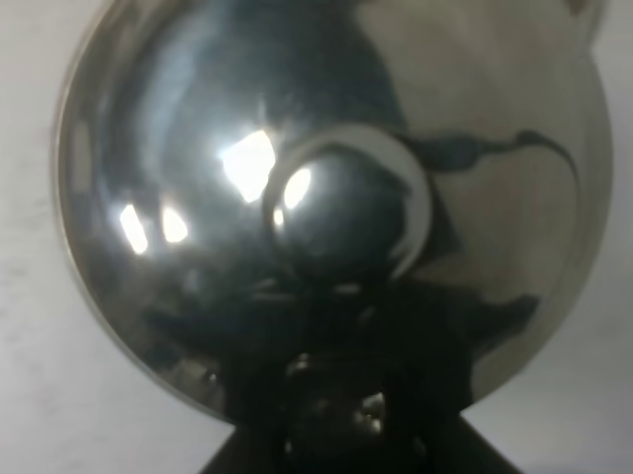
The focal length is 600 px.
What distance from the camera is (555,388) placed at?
28.8cm

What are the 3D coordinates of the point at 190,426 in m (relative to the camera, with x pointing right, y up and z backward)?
(-0.055, -0.081, -0.261)

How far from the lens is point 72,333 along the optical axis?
0.825ft

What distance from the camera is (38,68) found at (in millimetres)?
247

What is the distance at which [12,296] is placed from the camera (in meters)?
0.247

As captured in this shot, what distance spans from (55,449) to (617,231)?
26.8cm

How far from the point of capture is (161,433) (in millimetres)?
258

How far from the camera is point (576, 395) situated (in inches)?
11.40

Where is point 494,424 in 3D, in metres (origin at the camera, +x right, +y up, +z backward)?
(0.082, -0.088, -0.285)

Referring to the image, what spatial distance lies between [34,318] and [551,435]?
23.9 cm

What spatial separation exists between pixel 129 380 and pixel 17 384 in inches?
1.72

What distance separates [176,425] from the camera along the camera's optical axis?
10.21 inches

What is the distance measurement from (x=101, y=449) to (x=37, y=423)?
0.028 m

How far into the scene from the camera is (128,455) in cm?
25.6

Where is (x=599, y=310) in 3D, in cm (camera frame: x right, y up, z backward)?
(13.4, -3.5, -29.0)

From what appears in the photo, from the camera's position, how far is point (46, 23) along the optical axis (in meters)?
0.247

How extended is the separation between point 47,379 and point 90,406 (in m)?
0.020

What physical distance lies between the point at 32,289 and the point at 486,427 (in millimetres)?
209
